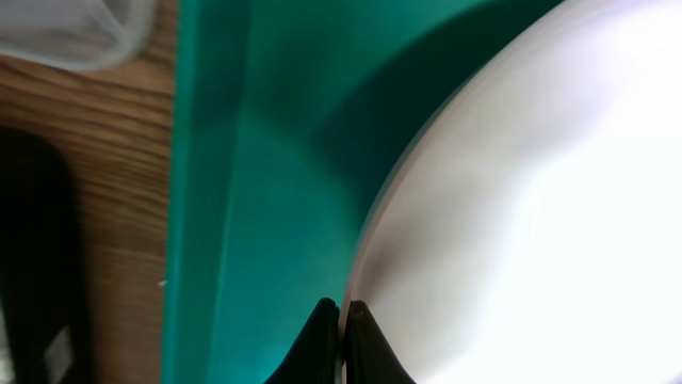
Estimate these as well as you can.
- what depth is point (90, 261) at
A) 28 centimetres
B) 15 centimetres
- B)
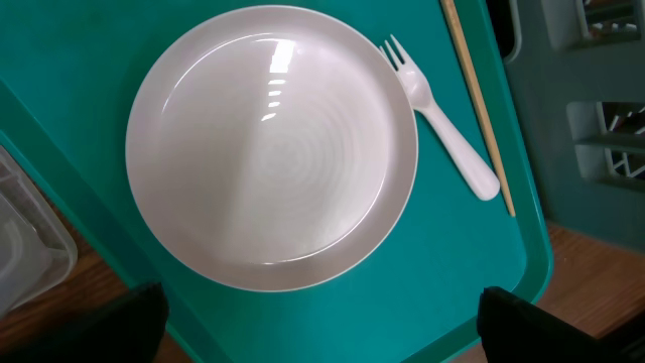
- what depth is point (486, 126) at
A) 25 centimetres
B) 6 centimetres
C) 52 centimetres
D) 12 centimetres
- A)
